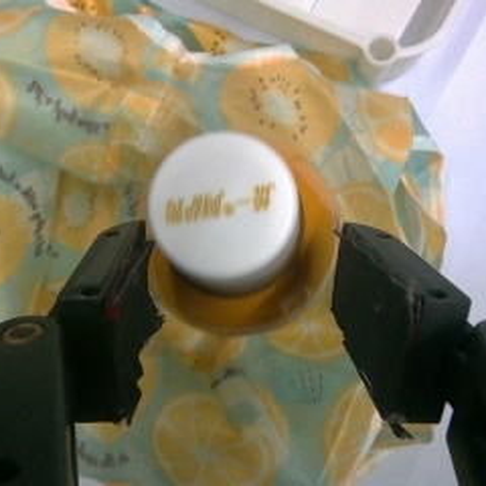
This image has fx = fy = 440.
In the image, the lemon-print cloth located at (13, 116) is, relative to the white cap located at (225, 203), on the left.
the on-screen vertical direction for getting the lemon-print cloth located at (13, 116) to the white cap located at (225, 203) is down
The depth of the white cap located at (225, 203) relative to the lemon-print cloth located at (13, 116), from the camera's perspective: closer.
